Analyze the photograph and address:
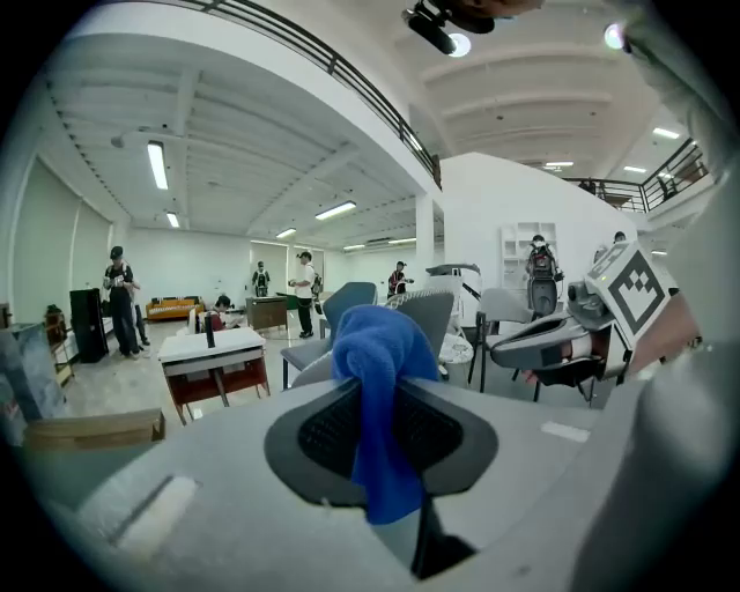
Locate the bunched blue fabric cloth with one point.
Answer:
(376, 371)

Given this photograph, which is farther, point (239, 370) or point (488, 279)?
point (488, 279)

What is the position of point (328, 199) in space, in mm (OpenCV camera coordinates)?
(-918, -2006, 3406)

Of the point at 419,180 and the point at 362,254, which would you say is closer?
the point at 419,180

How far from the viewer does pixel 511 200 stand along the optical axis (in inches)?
101.10

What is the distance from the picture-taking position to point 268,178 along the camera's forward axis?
94.68 inches

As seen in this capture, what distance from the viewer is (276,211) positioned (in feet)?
11.177

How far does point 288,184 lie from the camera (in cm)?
268.5

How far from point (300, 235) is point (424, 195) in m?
4.063

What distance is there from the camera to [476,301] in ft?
6.937

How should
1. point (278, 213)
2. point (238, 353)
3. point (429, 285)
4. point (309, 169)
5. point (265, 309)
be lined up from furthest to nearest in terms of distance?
point (278, 213)
point (265, 309)
point (309, 169)
point (429, 285)
point (238, 353)

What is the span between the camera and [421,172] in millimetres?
2452

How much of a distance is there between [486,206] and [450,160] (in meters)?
1.446

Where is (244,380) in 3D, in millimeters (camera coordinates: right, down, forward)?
(-912, 628, 1011)

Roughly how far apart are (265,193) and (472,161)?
14.297 ft

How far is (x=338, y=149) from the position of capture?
6.309ft

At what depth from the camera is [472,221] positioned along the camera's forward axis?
304.1cm

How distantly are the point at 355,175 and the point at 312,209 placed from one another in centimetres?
176.9
